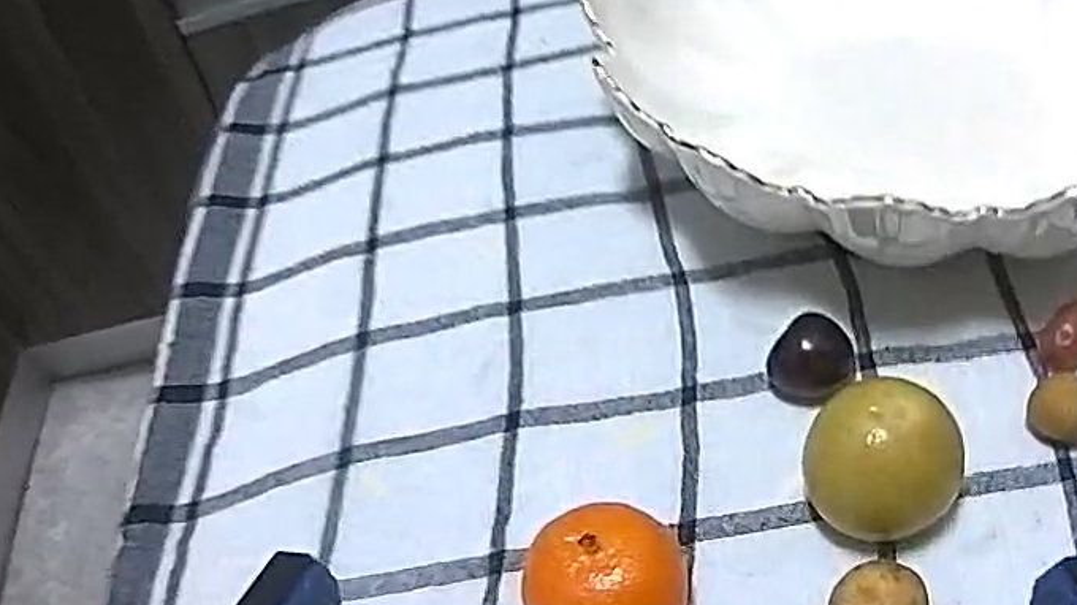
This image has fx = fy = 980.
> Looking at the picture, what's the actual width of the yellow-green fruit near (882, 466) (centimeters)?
4.6 cm
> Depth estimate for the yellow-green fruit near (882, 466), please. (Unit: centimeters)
26.4 cm
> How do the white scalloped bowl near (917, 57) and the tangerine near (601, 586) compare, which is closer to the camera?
the tangerine
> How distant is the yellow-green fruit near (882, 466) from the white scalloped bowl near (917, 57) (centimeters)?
24.3 cm
